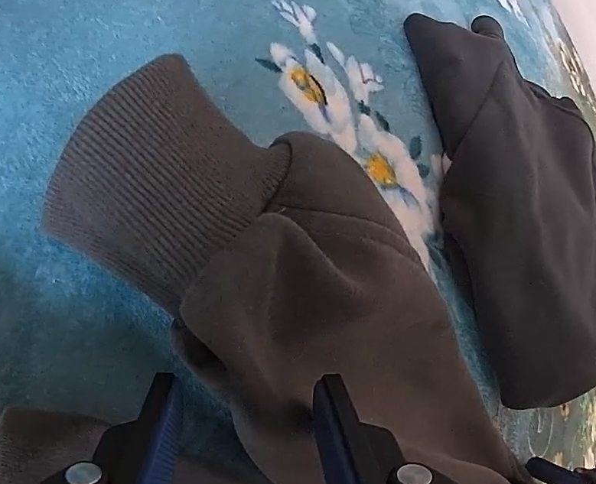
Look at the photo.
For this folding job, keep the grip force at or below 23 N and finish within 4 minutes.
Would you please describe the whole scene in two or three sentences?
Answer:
Dark grey-brown fabric items, which look like clothing, are lying on a soft blue surface patterned with white and yellow flowers. The nearest one has a wide ribbed band at one end, and another dark piece lies to the right. Two dark gripper fingers reach in from the bottom edge of the photo.
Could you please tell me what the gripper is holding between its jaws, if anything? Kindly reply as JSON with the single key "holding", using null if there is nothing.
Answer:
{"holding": null}
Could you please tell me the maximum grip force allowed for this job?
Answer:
The maximum grip force allowed is 23 N.
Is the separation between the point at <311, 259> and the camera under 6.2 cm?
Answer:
no
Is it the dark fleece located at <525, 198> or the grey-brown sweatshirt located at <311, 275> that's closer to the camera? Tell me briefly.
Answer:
Looks like the grey-brown sweatshirt.
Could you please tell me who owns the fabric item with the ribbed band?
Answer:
I'm sorry, but the photo can't show who owns it.
